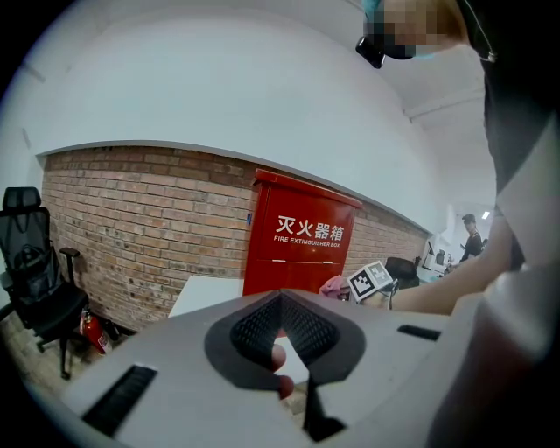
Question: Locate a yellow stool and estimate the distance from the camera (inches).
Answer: not in this picture

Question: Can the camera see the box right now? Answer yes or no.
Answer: yes

